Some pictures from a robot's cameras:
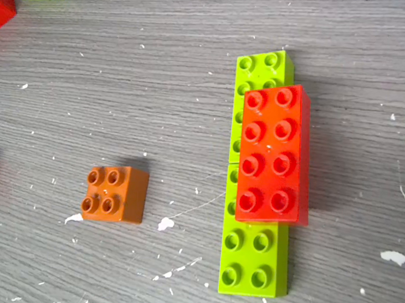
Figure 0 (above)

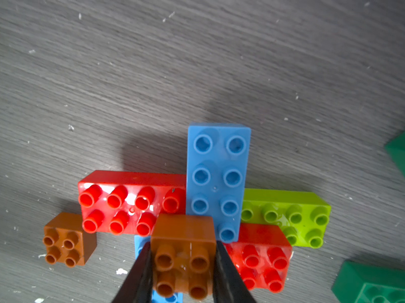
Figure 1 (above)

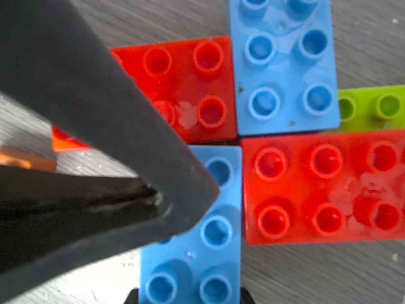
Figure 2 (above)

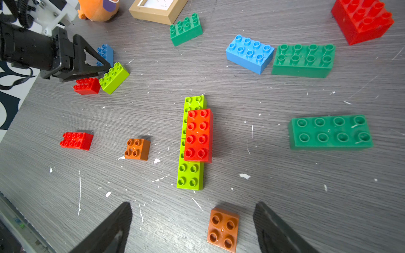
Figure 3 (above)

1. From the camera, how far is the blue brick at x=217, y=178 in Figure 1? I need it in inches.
roughly 3.4 inches
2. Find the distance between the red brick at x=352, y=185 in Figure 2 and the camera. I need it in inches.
roughly 3.1 inches
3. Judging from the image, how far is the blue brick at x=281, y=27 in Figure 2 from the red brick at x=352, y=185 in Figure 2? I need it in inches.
roughly 1.9 inches
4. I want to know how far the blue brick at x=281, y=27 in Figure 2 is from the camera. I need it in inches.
roughly 3.2 inches
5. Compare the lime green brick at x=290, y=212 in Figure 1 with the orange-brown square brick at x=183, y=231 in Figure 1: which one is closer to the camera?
the orange-brown square brick
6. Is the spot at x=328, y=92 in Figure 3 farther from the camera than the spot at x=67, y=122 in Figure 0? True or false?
false
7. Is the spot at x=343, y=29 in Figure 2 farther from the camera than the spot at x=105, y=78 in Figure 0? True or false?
false
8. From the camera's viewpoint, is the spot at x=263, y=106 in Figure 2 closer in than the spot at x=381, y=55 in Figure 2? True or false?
true
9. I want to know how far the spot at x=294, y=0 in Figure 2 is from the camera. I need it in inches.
roughly 3.1 inches
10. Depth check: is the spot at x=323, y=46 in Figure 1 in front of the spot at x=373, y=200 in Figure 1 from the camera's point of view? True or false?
true
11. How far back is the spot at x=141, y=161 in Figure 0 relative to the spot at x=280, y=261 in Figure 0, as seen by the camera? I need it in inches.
roughly 3.3 inches
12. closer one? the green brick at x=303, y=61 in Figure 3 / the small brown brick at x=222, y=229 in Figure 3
the small brown brick
